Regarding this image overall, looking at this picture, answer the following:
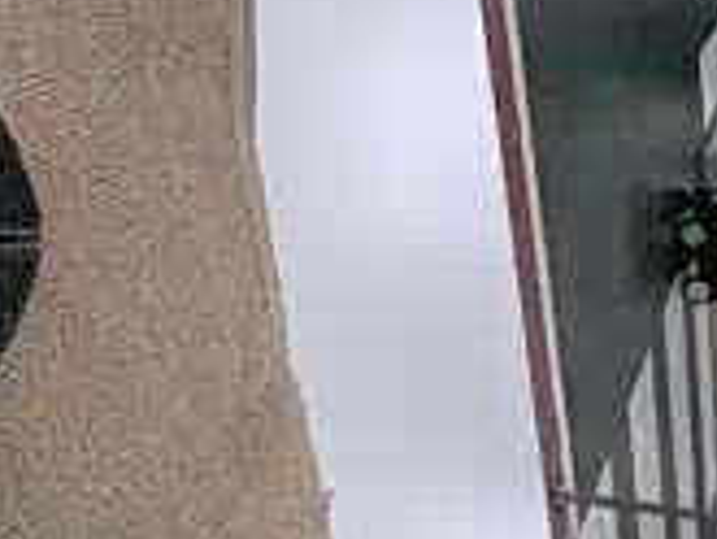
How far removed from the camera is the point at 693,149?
19.931ft

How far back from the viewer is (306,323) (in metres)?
0.333

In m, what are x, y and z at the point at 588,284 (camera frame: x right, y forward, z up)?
(0.971, 3.989, -0.061)

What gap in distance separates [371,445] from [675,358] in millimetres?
5521

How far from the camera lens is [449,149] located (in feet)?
1.440

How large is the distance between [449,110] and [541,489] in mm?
253

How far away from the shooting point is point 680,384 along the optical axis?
224.55 inches

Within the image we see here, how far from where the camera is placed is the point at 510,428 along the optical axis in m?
0.521

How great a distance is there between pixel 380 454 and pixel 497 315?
0.139 m

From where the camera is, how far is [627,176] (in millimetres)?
4580

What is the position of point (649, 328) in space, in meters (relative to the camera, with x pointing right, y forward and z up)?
(1.530, 4.972, -0.305)

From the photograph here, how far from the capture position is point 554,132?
3525 mm

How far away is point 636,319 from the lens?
15.470 feet

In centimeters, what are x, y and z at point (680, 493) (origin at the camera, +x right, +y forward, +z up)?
(195.2, 576.3, -135.7)

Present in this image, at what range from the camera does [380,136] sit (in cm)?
37.8

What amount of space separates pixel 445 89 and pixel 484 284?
10.6cm
